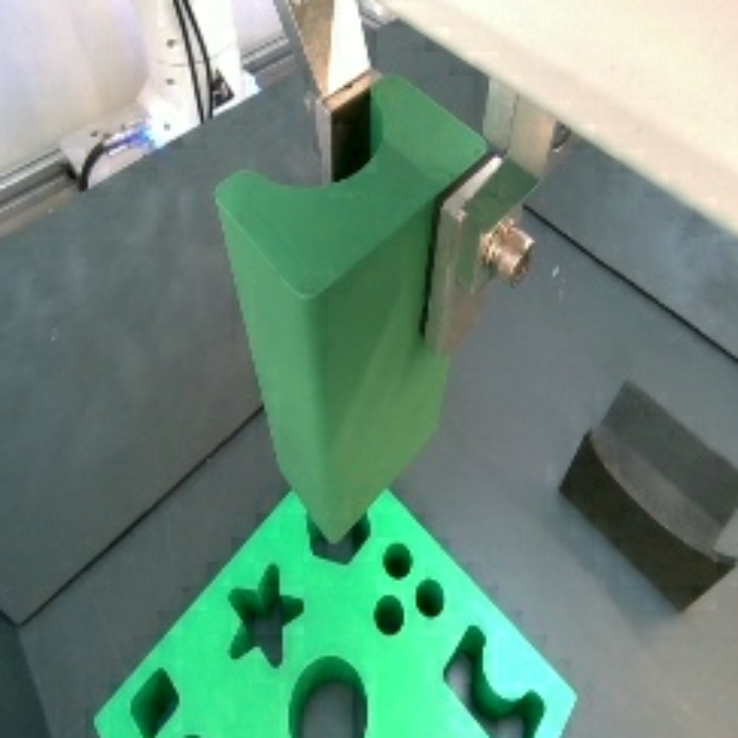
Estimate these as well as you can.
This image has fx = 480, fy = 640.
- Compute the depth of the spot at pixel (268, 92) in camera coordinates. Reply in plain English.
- I'd estimate 0.810 metres.
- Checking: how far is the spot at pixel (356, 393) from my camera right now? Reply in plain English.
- Its depth is about 0.142 metres.
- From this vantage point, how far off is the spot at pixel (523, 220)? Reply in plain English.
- I'd say 0.641 metres.
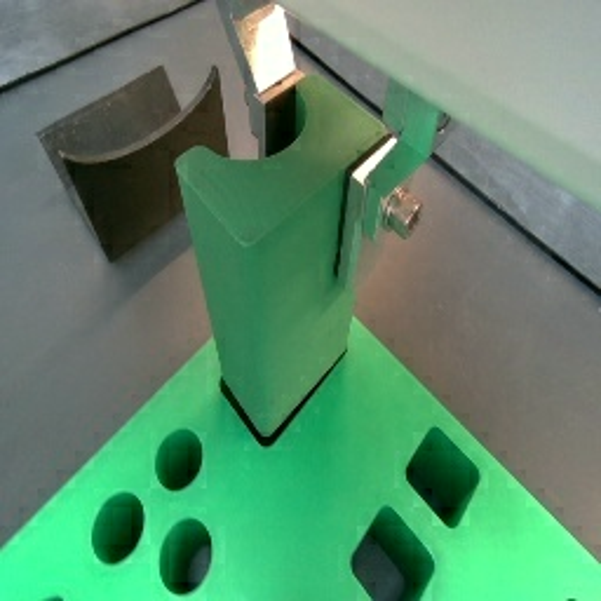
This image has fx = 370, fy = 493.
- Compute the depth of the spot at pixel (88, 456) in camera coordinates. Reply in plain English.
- I'd estimate 0.219 metres.
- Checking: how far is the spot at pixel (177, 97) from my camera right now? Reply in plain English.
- Its depth is about 0.390 metres.
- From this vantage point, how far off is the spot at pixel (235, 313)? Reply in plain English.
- I'd say 0.124 metres.
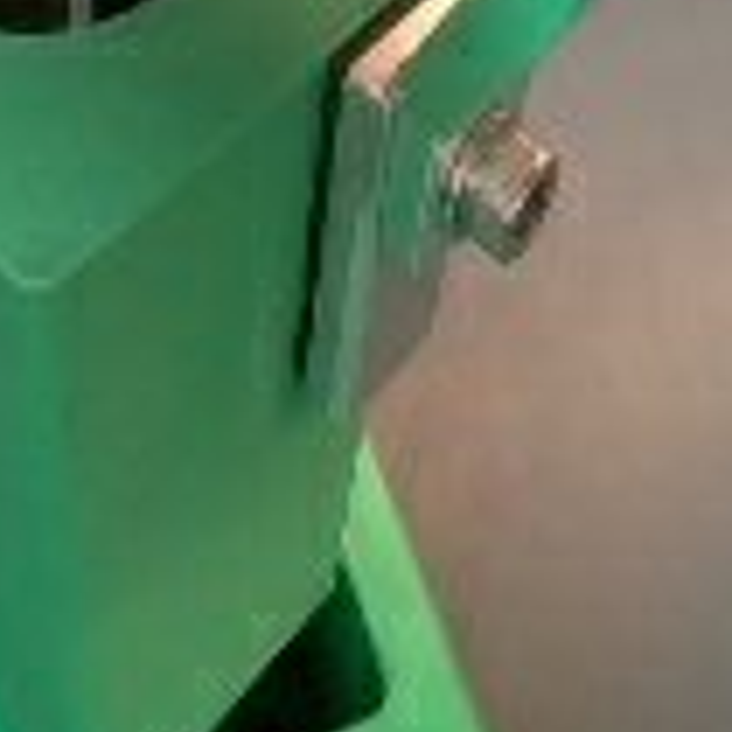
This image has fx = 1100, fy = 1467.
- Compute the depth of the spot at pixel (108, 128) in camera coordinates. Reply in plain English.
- I'd estimate 0.106 metres.
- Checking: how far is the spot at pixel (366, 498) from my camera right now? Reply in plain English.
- Its depth is about 0.216 metres.
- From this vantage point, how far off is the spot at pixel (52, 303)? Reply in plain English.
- I'd say 0.097 metres.
